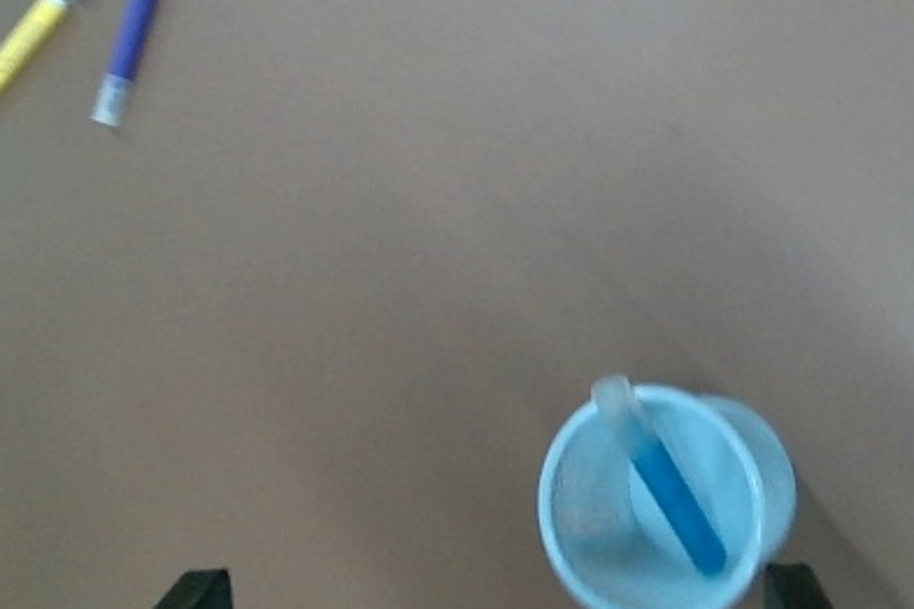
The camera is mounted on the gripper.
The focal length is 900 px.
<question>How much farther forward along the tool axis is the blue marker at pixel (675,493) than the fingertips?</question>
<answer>20.0cm.</answer>
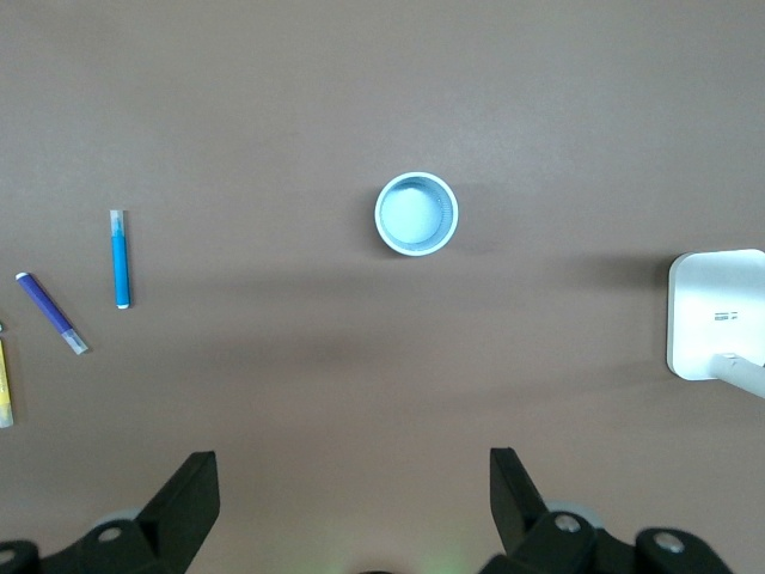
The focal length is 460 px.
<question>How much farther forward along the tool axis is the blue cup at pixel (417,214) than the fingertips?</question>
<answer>43.1cm.</answer>
